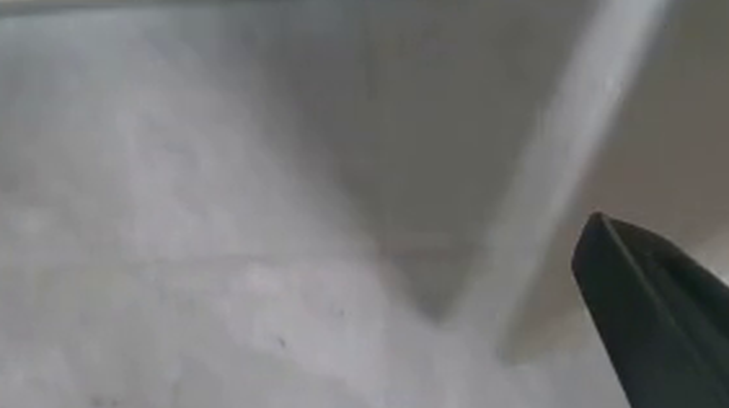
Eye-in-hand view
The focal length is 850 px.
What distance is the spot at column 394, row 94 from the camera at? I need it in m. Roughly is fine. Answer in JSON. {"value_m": 0.86}
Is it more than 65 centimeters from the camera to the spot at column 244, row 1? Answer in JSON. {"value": true}
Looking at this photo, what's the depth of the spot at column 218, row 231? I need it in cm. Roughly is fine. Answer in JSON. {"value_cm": 81}
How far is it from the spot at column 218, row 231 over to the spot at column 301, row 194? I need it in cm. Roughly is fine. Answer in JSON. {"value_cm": 9}
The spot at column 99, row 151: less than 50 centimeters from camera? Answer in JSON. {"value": false}
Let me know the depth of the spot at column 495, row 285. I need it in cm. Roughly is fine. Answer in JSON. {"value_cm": 80}
